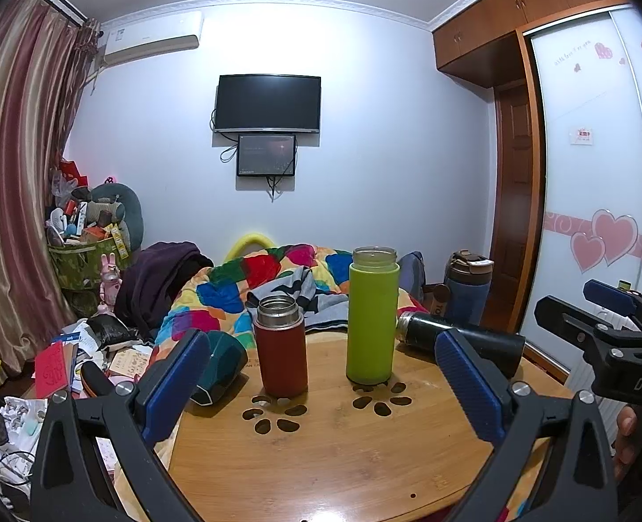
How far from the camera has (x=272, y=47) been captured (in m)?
1.559

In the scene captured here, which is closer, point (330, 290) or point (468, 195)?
point (330, 290)

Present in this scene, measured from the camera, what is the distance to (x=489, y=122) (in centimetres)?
207.0

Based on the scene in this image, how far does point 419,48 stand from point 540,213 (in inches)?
69.63

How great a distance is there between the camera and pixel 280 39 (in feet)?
5.085

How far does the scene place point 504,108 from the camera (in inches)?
73.12

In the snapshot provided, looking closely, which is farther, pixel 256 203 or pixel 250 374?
pixel 256 203

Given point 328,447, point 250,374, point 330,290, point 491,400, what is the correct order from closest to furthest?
point 491,400, point 328,447, point 250,374, point 330,290

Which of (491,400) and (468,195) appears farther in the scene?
(468,195)

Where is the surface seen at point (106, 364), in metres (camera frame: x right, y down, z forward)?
(-0.627, 0.308, 0.569)

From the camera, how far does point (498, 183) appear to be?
7.039 feet

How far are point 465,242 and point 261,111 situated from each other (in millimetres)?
2101

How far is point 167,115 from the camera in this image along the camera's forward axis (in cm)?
155.1

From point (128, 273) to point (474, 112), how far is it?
2890 mm

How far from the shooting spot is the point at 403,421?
267mm

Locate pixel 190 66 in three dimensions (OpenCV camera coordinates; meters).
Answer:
(-0.989, -1.452, 1.475)

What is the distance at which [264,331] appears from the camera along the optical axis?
29.1cm

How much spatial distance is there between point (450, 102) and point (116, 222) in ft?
9.402

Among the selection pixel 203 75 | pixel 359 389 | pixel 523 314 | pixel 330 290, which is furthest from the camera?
pixel 203 75

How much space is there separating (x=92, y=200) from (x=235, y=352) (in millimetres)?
1971

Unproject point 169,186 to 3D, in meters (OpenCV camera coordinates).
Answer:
(-1.104, -0.533, 1.701)

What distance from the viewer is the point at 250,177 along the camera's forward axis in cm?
182.1

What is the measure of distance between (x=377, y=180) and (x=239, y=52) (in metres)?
1.480
